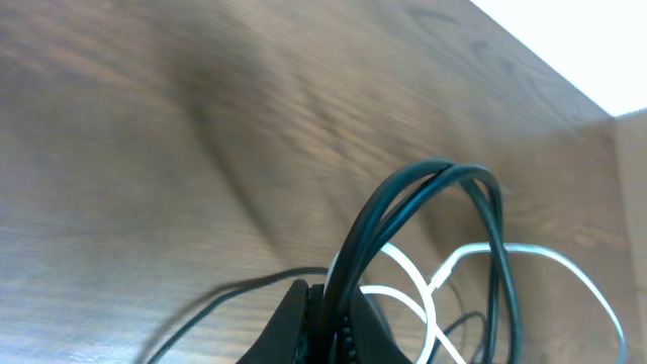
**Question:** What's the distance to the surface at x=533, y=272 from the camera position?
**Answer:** 49.2 cm

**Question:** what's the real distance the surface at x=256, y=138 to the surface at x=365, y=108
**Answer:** 13.6 cm

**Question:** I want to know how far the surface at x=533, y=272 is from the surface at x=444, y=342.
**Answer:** 22.3 cm

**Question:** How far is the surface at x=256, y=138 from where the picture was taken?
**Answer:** 29.0 cm

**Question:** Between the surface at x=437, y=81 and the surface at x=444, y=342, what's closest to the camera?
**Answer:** the surface at x=444, y=342

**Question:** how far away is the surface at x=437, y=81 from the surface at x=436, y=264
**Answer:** 24.2 cm

